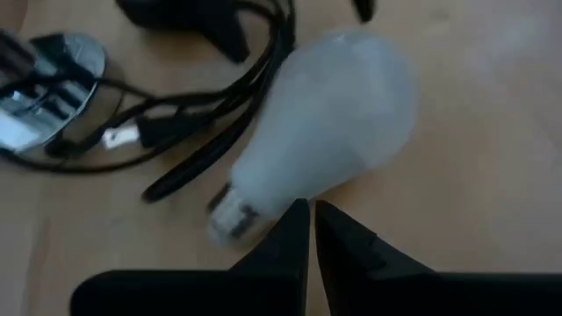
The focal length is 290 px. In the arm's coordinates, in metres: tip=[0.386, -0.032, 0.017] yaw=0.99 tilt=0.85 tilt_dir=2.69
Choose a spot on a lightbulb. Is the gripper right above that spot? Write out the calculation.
Lightbulb: pixel (336, 123)
Spot straight below the gripper: (313, 226)
Offset right in the picture: about 0.012 m
Offset up in the picture: about 0.028 m
Picture right, in the arm's axes = (cos(yaw), sin(yaw)) = (cos(0.99), sin(0.99)) = (0.549, 0.836)
Picture up, in the arm's axes = (-sin(yaw), cos(yaw)) = (-0.836, 0.549)
Move = offset right * picture right + offset up * picture up = 0.012 * (0.549, 0.836) + 0.028 * (-0.836, 0.549) = (-0.017, 0.025) m
Goal = tip + move = (0.386, -0.032) + (-0.017, 0.025) = (0.369, -0.007) m
Distance to move = sqrt((-0.017)^2 + 0.025^2) = 0.030 m
Lined up (within 0.02 m)? 0.030 >= 0.02, so no
